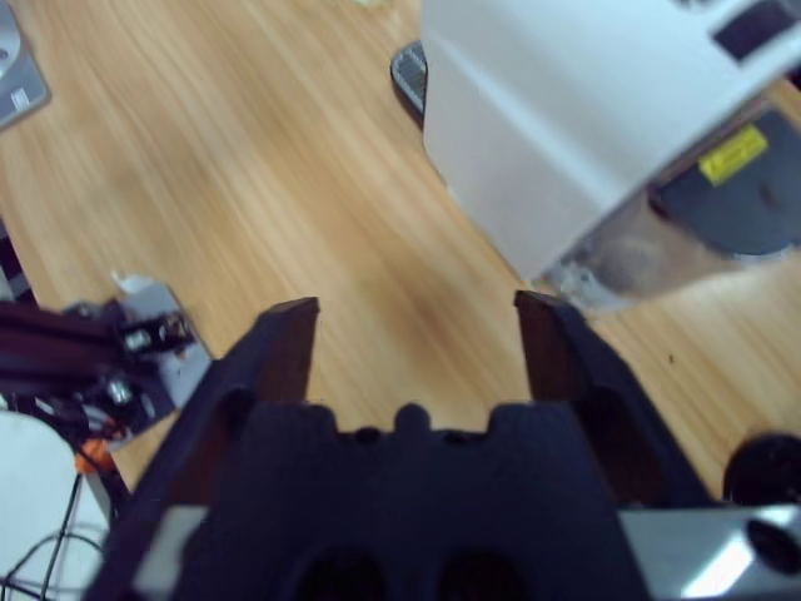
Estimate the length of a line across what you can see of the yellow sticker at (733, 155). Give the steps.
Real span ≈ 1.7 cm
Edges: (723, 142), (742, 168)
Apparent span = √((742 - 723)² + (168 - 142)²) = 32 px
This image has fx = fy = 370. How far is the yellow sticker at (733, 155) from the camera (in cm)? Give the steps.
Distance from the camera = focal length × real span / apparent span = 370 × 1.7 / 32 = 19.7 cm
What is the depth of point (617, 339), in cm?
33.9
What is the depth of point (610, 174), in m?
0.19
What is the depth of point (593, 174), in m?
0.20
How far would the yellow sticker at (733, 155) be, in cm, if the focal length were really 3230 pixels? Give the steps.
Distance from the camera = focal length × real span / apparent span = 3230 × 1.7 / 32 = 171.6 cm
